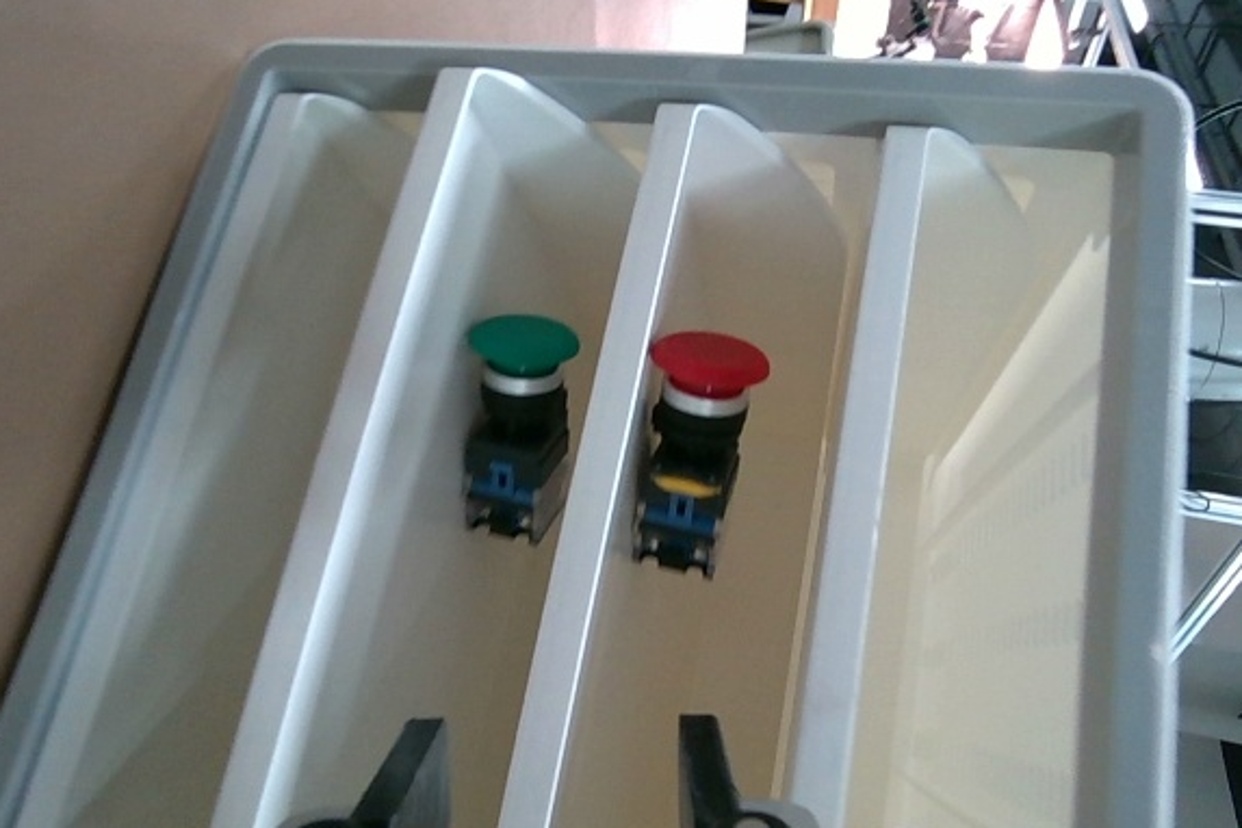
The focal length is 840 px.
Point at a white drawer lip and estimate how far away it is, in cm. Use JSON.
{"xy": [540, 755], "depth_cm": 20.4}
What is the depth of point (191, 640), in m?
0.26
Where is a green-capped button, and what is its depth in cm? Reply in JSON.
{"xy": [521, 350], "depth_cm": 28.2}
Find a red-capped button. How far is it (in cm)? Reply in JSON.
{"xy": [701, 382], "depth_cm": 25.7}
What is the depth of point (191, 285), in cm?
25.9
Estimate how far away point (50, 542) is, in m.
0.24
